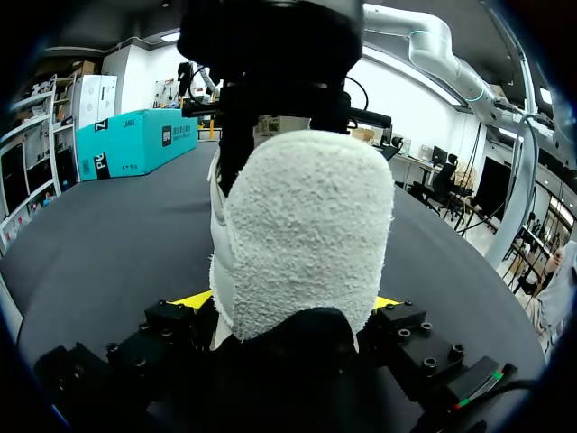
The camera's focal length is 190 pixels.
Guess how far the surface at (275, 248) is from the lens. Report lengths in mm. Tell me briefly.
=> The distance from the camera to the surface at (275, 248) is 57 mm.
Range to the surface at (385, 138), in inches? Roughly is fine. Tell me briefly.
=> In this image, the depth of the surface at (385, 138) is roughly 108 in.
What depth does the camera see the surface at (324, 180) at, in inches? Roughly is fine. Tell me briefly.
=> The camera sees the surface at (324, 180) at a depth of 2 in.
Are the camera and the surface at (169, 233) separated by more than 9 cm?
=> Yes
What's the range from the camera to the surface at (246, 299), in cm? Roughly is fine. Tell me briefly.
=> The z-distance from the camera to the surface at (246, 299) is 6 cm.
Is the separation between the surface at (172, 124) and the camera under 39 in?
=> Yes
